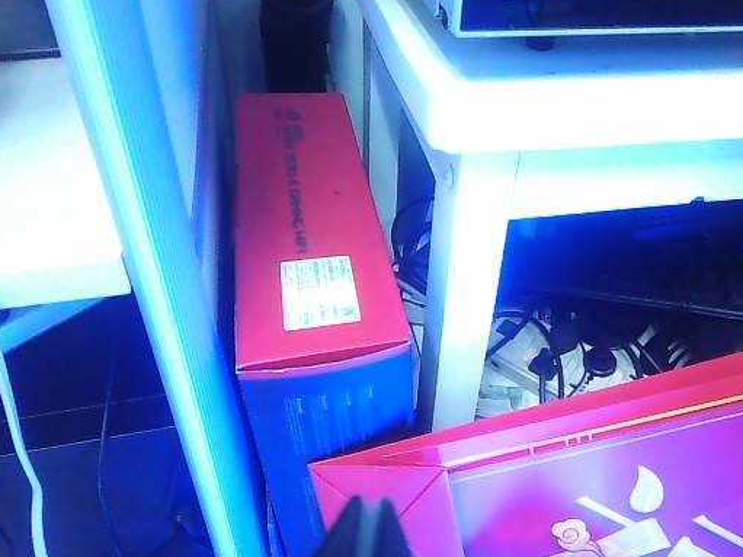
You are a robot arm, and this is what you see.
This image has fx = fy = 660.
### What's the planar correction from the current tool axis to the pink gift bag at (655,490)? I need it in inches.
Right: 6.3 inches / down: 11.5 inches

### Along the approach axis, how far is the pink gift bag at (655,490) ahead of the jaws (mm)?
257 millimeters

